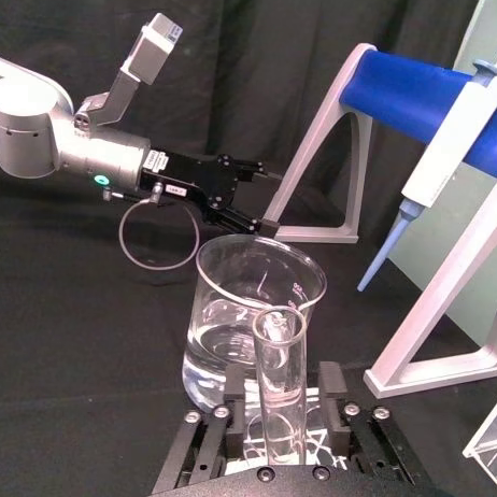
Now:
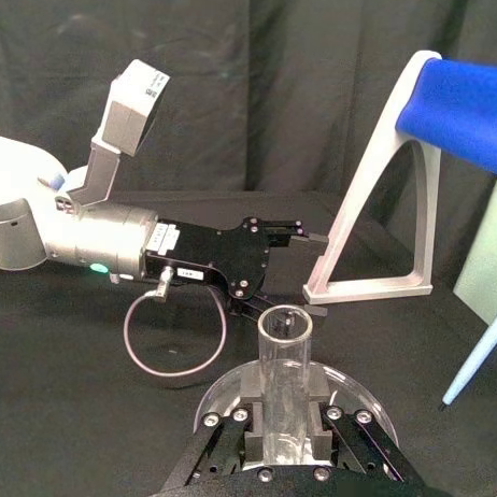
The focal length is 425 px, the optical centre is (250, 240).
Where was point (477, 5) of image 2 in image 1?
[411, 17]
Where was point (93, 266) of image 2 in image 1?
[96, 177]
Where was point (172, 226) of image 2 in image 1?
[162, 153]
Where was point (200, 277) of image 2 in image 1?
[183, 193]
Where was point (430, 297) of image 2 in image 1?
[357, 246]
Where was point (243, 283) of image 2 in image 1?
[218, 198]
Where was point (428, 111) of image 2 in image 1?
[364, 87]
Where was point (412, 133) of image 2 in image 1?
[351, 105]
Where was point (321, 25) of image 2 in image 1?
[284, 14]
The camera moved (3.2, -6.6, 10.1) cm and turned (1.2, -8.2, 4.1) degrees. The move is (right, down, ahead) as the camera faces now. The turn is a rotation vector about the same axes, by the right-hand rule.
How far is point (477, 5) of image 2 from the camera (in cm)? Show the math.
Same point in image 1: (411, 17)
Lens distortion: small
With the camera's turn undone = (411, 17) rotated by (-1.2, 8.2, -4.1) degrees = (465, 0)
Parallax in x = 465 - 477 = -12 px
Pixels from centre = 465 - 250 = 215 px
Depth = (focal length · move right - pixels from centre · move ahead) / parallax = (425 · 3.2 - 215 · 10.1) / (-12) = (1360 - 2171.5) / (-12) = -811.5 / (-12) = 67.6 cm
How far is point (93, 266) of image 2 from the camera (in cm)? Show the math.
Same point in image 1: (96, 177)
Lens distortion: small
With the camera's turn undone = (96, 177) rotated by (-1.2, 8.2, -4.1) degrees = (159, 197)
Parallax in y = 197 - 266 = -69 px
Pixels from centre = 197 - 240 = -43 px
Depth = (focal length · move down - pixels from centre · move ahead) / parallax = (425 · (-6.6) - (-43) · 10.1) / (-69) = (-2805 - (-434.3)) / (-69) = -2370.7 / (-69) = 34.4 cm
